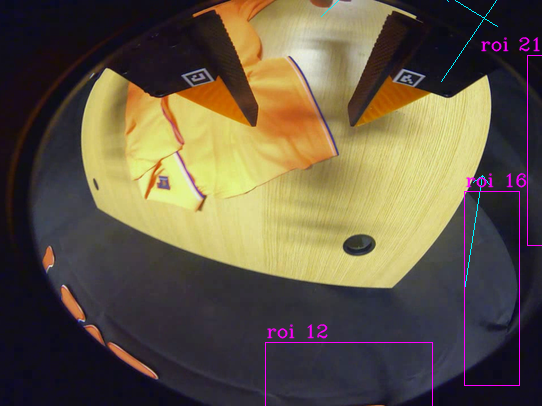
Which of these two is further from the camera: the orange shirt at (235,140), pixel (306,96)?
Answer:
The orange shirt at (235,140) lies farther out.
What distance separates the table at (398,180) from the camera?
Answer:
I'd say 19.1 centimeters.
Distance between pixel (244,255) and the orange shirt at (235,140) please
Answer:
Roughly 25.6 centimeters.
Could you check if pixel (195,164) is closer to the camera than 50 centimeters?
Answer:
yes
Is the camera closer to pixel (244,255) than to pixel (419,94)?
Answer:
no
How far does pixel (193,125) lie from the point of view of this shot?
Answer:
Roughly 22.0 centimeters from the viewpoint.
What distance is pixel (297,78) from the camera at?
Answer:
It's about 15.4 centimeters away.
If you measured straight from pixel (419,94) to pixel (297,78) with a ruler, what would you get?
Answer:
13.8 centimeters or so.
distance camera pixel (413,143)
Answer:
Maybe 15.7 centimeters.
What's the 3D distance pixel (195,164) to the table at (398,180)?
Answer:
Roughly 29.3 centimeters in a straight line.
